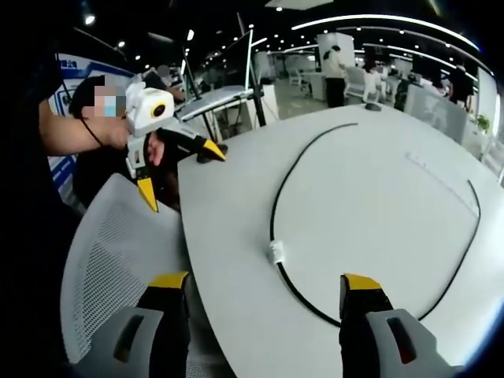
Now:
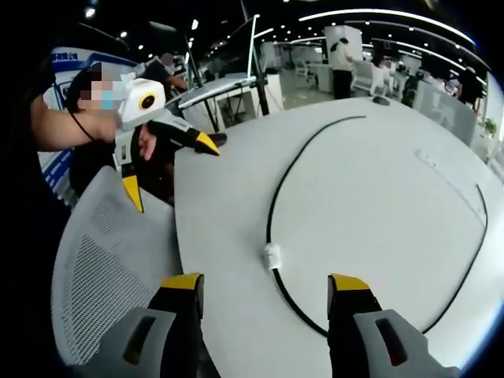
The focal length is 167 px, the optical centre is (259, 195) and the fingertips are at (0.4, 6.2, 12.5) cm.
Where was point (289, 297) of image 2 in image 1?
[294, 288]
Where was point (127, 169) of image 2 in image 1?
[140, 173]
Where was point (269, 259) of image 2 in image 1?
[274, 254]
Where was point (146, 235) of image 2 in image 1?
[154, 241]
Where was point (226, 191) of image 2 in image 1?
[230, 197]
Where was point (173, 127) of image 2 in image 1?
[181, 135]
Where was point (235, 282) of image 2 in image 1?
[242, 277]
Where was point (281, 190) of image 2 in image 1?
[281, 194]
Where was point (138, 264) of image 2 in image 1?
[149, 267]
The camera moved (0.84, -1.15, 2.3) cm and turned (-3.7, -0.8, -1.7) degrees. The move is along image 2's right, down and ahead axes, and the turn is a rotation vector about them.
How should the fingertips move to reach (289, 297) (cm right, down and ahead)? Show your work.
Same point in image 1: (294, 288)
Lens distortion: too large to triangulate
Depth by eye ≈ 15.9 cm
Right of the camera ≈ 3.3 cm
Down from the camera ≈ 11.3 cm
Offset = (right, down, depth) - fingertips = (3.3, 11.3, 15.9) - (0.4, 6.2, 12.5) = (2.9, 5.1, 3.4) cm
If I closed now, would that point be between the fingertips? no
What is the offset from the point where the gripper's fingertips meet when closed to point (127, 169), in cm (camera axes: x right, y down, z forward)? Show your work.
Same point in image 1: (140, 173)
Lens distortion: too large to triangulate
Depth by eye ≈ 16.4 cm
Right of the camera ≈ -17.2 cm
Down from the camera ≈ -3.4 cm
Offset = (right, down, depth) - fingertips = (-17.2, -3.4, 16.4) - (0.4, 6.2, 12.5) = (-17.6, -9.6, 3.9) cm
If I closed now, would that point be between the fingertips? no
